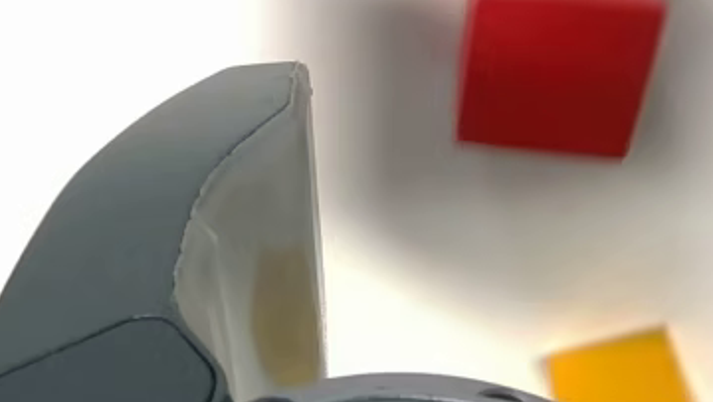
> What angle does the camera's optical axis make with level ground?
about 55°
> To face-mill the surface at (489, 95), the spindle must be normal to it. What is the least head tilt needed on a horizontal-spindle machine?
about 89°
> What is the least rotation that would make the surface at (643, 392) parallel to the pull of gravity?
about 32°
